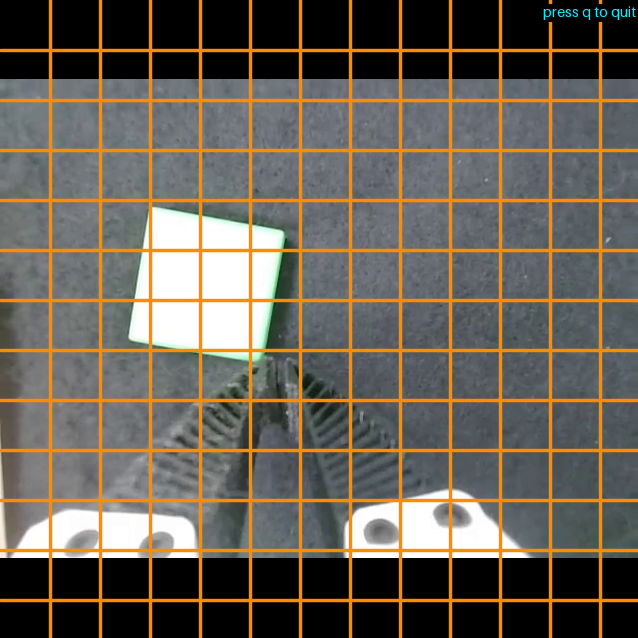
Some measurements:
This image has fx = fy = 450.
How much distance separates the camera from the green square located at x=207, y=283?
Roughly 12.0 centimetres from the viewpoint.
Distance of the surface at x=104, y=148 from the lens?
I'd estimate 12.9 centimetres.
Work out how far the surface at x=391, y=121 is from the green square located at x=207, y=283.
I get 6.9 centimetres.
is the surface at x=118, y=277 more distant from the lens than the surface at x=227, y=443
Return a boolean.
True
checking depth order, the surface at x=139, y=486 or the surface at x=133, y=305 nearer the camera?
The surface at x=139, y=486, I think.
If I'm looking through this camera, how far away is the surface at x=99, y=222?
13.0 centimetres.
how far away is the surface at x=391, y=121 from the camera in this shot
Around 12.8 centimetres.
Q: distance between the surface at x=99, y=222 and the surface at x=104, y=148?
I'd say 2.1 centimetres.
